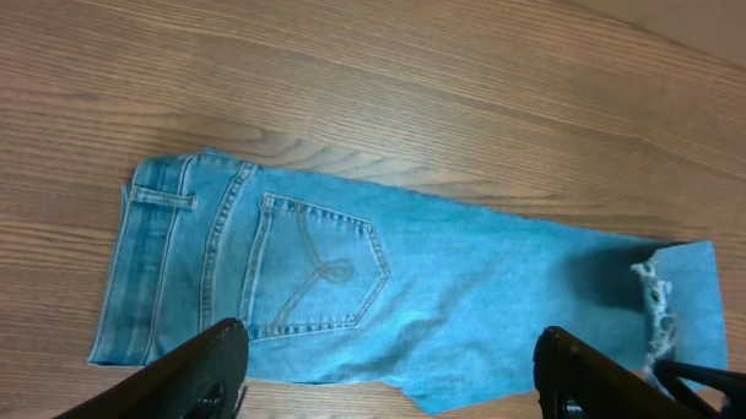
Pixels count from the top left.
Robot self-check: advance 20 centimeters in gripper direction; still short of the denim located at (396, 286)?
Yep
Relative to where the hand is now, is the back pocket located at (317, 272) left or right?
Left
After going 40 centimeters forward, am I still short of the back pocket located at (317, 272)?
Nope
